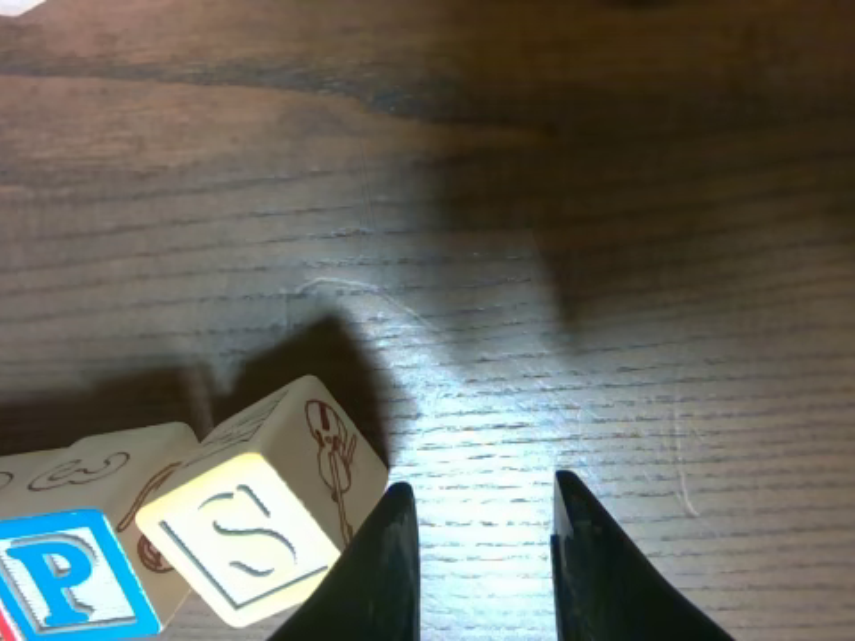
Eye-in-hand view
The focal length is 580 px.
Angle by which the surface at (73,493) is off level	89 deg
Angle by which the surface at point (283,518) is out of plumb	87 deg
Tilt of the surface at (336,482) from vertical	2 deg
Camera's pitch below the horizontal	69 deg
